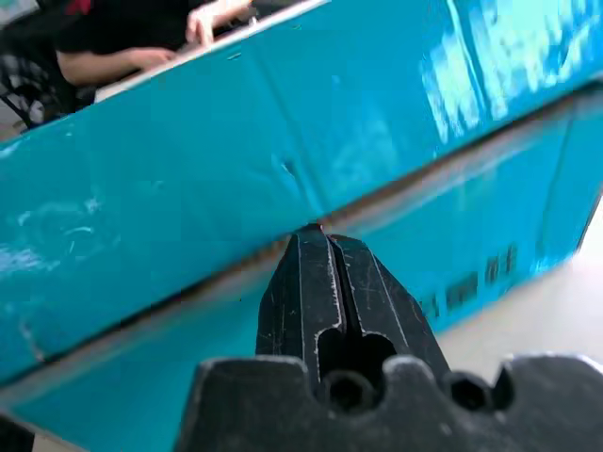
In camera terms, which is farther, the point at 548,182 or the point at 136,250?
the point at 548,182

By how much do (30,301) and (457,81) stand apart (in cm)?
12.2

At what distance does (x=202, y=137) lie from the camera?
0.287 ft

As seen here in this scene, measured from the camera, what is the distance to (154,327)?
0.103 m

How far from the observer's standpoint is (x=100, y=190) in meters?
0.087

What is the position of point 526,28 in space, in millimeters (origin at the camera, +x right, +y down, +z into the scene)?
(59, -51, 95)

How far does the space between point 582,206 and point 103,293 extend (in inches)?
6.30

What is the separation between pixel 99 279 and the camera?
0.301ft

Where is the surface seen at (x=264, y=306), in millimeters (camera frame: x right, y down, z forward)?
(-6, 16, 74)

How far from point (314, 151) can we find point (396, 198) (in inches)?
1.24

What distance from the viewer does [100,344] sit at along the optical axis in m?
0.100

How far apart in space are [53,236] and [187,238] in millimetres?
31

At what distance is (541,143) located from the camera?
0.115 m

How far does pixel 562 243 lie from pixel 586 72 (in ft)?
0.240

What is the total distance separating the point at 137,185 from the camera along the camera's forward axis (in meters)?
0.088

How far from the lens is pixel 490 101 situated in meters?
0.101

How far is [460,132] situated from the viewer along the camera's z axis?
0.103 metres

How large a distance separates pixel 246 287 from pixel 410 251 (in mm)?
55

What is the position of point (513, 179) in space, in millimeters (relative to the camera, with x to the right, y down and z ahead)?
(70, -15, 120)

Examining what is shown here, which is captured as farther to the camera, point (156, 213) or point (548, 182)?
point (548, 182)
